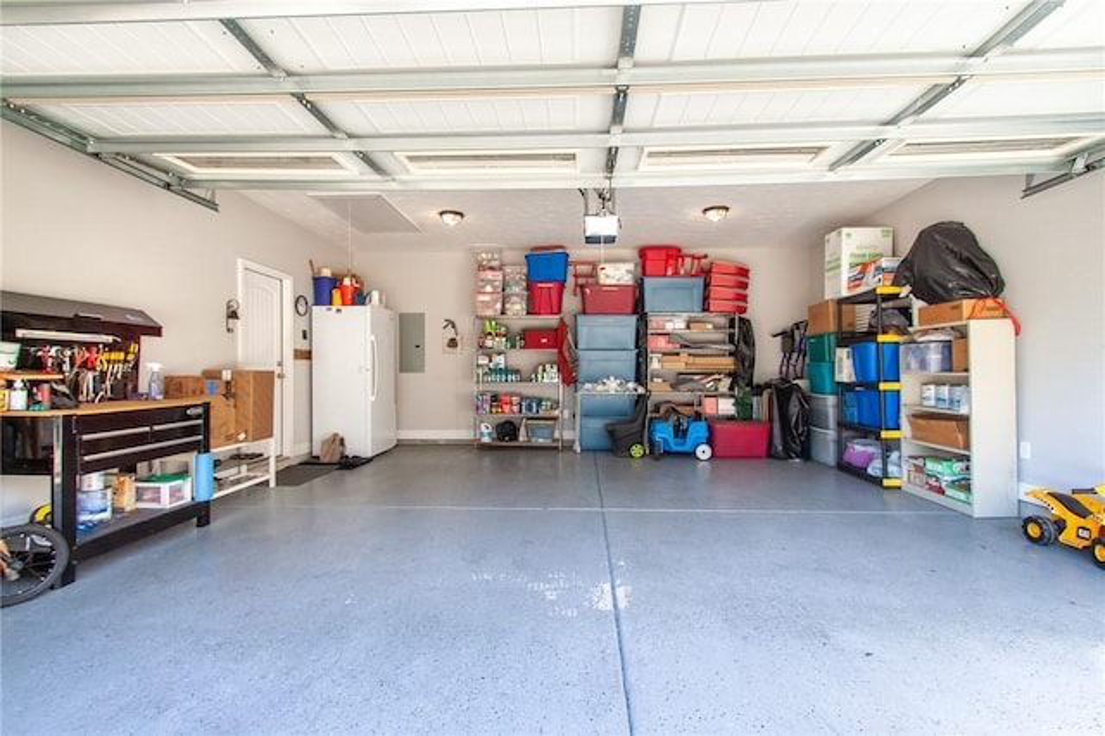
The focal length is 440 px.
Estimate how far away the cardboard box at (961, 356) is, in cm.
355.9
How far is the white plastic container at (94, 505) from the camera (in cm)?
266.9
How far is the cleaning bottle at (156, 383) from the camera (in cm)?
308.6
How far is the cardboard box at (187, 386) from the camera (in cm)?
347.1
